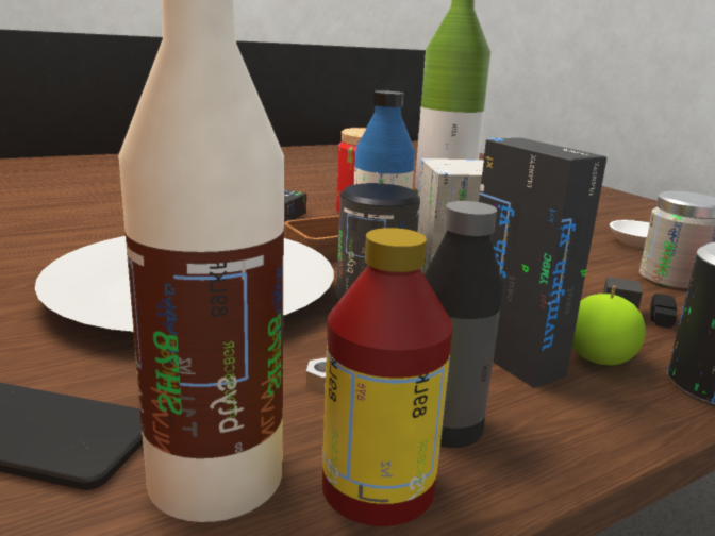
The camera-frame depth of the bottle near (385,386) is 0.30 m.
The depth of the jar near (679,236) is 0.66 m.
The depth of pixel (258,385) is 0.32 m.
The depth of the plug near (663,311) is 0.58 m.
